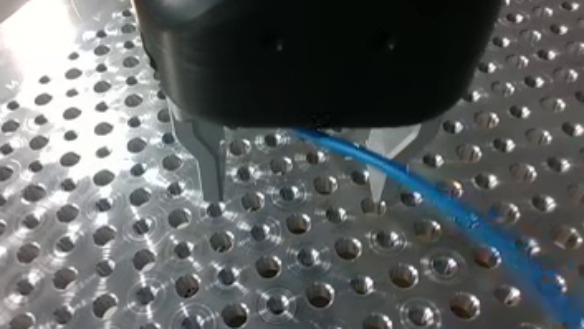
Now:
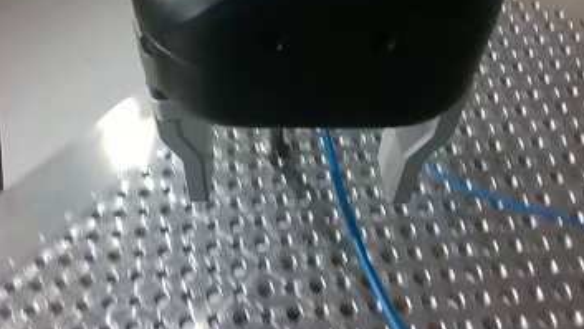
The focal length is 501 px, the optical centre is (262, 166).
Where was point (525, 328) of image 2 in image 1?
[570, 175]
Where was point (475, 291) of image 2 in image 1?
[495, 143]
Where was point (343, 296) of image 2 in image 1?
[318, 177]
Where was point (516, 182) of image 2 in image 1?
[522, 18]
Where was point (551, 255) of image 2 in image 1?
out of view
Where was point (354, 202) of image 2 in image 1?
hidden
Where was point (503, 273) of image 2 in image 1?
[527, 118]
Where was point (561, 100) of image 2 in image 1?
out of view
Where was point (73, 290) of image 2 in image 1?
out of view
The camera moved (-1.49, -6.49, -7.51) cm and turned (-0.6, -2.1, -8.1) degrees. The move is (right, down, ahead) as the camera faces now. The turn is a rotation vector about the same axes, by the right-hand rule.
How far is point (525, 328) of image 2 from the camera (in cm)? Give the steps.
Match in image 1: (570, 175)
Lens distortion: small
Without the rotation = (570, 175) rotated by (0.6, 2.1, 8.1) degrees = (592, 216)
Shift in y = 216 - 328 = -112 px
Pixels from centre = 216 - 166 = 50 px
Depth = (focal length * move down - pixels from centre * move ahead) / shift = (501 * (-6.49) - 50 * (-7.51)) / (-112) = (-3251.49 - (-375.5)) / (-112) = -2875.99 / (-112) = 25.7 cm
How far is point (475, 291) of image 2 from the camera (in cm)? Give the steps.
Match in image 1: (495, 143)
Lens distortion: small
Without the rotation = (495, 143) rotated by (0.6, 2.1, 8.1) degrees = (519, 172)
Shift in y = 172 - 291 = -119 px
Pixels from centre = 172 - 166 = 6 px
Depth = (focal length * move down - pixels from centre * move ahead) / shift = (501 * (-6.49) - 6 * (-7.51)) / (-119) = (-3251.49 - (-45.06)) / (-119) = -3206.43 / (-119) = 26.9 cm
